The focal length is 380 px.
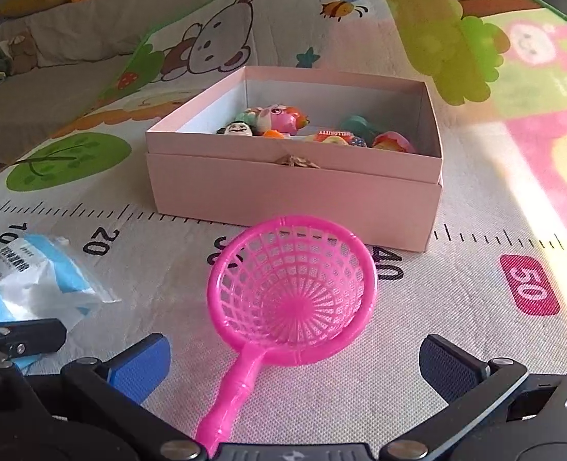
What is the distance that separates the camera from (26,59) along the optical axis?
132.0 cm

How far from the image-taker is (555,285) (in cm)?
21.0

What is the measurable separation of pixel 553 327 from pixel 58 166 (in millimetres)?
468

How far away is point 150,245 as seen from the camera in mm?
255

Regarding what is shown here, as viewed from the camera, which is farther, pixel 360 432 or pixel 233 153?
pixel 233 153

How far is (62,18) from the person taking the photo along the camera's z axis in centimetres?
126.7

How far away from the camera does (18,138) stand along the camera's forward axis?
85.9 centimetres

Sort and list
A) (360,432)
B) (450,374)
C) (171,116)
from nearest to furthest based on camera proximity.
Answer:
(450,374) → (360,432) → (171,116)

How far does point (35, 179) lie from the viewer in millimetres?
349

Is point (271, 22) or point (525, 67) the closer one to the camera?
point (525, 67)

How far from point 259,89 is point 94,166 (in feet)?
0.632

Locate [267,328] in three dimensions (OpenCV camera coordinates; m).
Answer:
(-0.008, 0.049, 0.190)

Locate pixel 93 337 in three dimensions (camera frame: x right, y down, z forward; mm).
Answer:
(-107, 59, 191)

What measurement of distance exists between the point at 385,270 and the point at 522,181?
0.635 ft

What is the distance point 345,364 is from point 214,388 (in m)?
0.064

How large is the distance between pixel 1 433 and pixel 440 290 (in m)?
0.221

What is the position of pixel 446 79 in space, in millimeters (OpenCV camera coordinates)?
(209, -196, 439)

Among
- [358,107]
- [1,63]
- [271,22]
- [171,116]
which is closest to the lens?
[171,116]

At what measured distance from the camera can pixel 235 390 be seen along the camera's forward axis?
0.475 feet

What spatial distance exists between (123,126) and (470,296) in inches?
16.60

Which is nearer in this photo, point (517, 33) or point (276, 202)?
point (276, 202)

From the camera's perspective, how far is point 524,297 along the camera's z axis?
205mm

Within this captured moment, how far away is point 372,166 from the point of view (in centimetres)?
21.6
